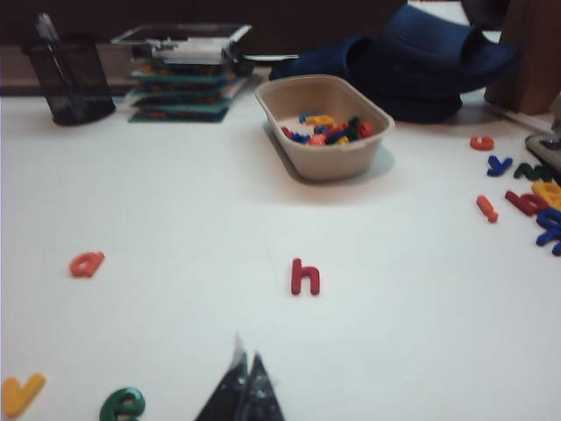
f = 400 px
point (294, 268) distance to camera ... 0.296 meters
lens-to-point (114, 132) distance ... 0.517 meters
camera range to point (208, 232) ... 0.343 meters
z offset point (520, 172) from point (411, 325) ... 0.130 meters
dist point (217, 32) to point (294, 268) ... 0.442 meters
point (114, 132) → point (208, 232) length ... 0.261 meters
